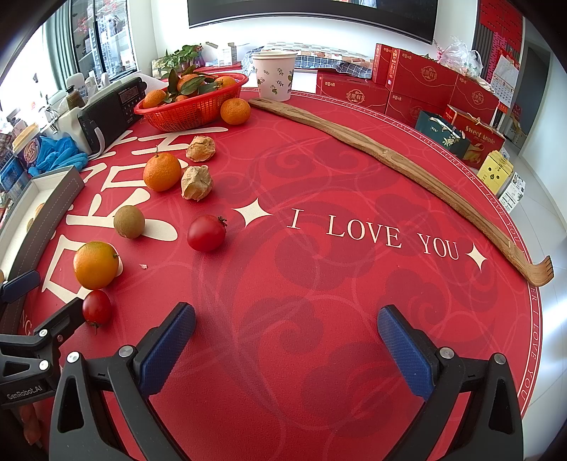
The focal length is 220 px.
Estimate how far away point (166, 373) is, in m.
0.071
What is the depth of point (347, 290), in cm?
12.2
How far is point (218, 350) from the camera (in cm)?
10.2
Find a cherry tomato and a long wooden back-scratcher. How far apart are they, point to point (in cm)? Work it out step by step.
Cherry tomato: pixel (207, 231), depth ≈ 12.4 cm
Long wooden back-scratcher: pixel (381, 151), depth ≈ 19.8 cm
Gap across the image ≈ 17.0 cm
Depth gap = 19.8 - 12.4 = 7.4 cm
Straight-line distance = √(gap across the image² + depth gap²) = √(17.0² + 7.4²) = 18.5 cm
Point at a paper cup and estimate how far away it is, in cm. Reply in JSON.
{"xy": [274, 66], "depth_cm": 24.3}
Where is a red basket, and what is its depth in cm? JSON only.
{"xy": [187, 114], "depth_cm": 21.3}
